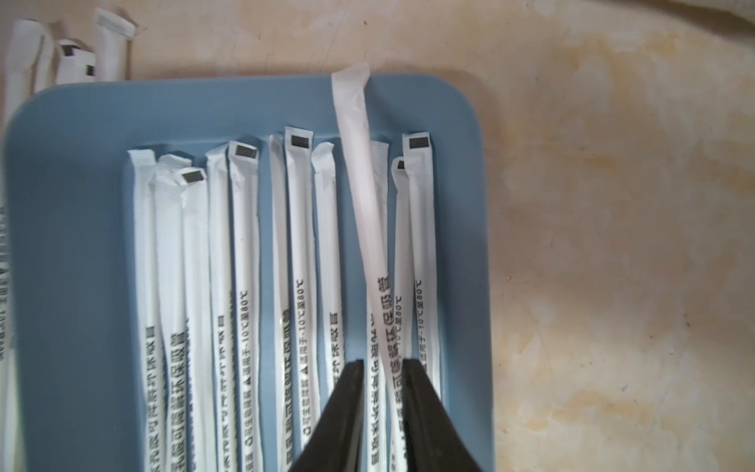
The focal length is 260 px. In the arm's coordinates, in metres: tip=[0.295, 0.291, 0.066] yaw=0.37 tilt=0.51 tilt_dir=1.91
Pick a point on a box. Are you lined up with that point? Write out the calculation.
Box: pixel (72, 244)
Where the gripper would land: (379, 364)
Error right in the picture ≈ -0.139 m
Error up in the picture ≈ 0.044 m
Picture right, in the arm's axes = (cos(yaw), sin(yaw)) = (cos(0.37), sin(0.37)) = (0.932, 0.362)
Picture up, in the arm's axes = (-sin(yaw), cos(yaw)) = (-0.362, 0.932)
Move = error right · picture right + error up · picture up = -0.139 · (0.932, 0.362) + 0.044 · (-0.362, 0.932) = (-0.145, -0.009) m
Target = tip + move = (0.295, 0.291) + (-0.145, -0.009) = (0.150, 0.282) m
Distance to move = √((-0.145)² + (-0.009)²) = 0.145 m
Lined up (within 0.02 m)? 0.145 ≥ 0.02, so no
